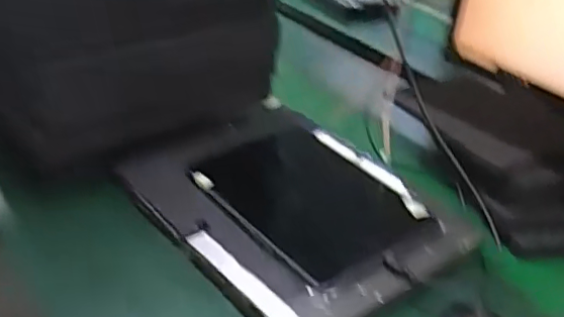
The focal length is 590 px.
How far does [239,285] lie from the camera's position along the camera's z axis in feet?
1.850

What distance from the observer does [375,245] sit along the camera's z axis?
574mm

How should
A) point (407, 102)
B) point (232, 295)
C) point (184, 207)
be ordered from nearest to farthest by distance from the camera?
point (232, 295) → point (184, 207) → point (407, 102)

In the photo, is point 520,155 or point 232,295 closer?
point 232,295

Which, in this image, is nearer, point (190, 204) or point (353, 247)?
point (353, 247)

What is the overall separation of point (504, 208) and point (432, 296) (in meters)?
0.175

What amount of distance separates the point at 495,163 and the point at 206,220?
32.8cm

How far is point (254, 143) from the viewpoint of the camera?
29.48 inches

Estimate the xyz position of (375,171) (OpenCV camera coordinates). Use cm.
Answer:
(11.0, 1.5, 68.9)

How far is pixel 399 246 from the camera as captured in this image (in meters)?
0.576

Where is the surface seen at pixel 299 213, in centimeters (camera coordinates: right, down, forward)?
(2.0, 6.1, 64.7)

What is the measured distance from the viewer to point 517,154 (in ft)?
2.158

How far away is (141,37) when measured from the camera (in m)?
0.658

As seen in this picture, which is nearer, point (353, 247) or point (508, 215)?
point (353, 247)

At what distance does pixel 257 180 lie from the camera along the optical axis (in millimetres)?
686

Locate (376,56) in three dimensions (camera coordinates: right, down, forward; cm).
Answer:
(18.6, -19.8, 115.9)

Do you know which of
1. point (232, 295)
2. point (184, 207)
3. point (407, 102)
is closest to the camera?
point (232, 295)

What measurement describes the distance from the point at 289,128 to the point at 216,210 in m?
0.186

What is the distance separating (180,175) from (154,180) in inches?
1.16

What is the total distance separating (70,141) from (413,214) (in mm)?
402

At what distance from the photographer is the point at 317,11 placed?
1.341 metres

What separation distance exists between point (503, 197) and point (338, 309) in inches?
10.03

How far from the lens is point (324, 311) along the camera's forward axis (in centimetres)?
52.9
